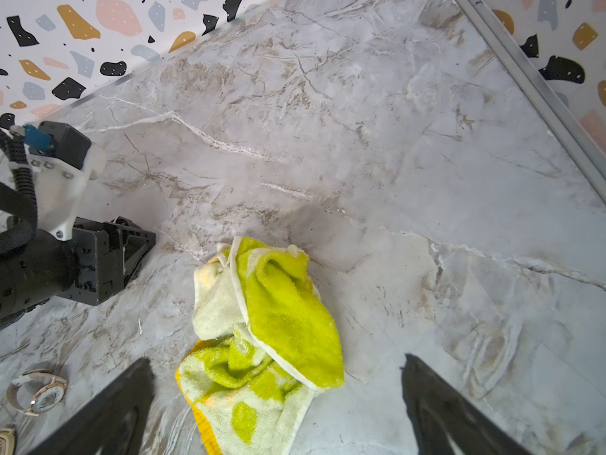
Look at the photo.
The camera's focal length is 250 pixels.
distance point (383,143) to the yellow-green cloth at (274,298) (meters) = 0.21
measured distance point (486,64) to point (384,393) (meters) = 0.35
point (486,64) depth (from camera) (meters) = 0.31
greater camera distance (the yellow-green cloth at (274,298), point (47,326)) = point (47,326)
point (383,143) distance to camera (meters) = 0.31
